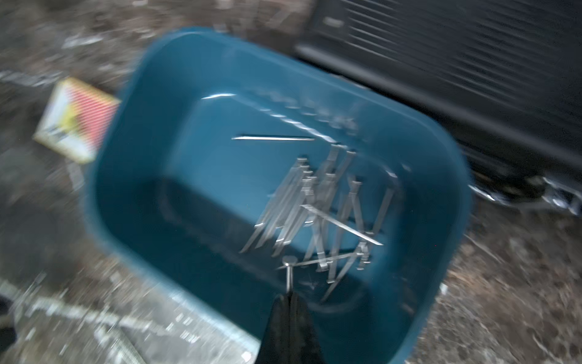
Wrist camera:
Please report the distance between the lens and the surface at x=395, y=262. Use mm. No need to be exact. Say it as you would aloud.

One hundred seventy-one millimetres.

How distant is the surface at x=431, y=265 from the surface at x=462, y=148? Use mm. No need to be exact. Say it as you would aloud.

Eighty-four millimetres.

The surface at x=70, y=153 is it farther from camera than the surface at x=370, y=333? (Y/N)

Y.

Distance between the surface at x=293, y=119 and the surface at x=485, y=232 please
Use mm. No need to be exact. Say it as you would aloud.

One hundred eighty-seven millimetres.

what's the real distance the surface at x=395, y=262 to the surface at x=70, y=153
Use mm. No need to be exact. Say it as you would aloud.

Three hundred thirty millimetres.

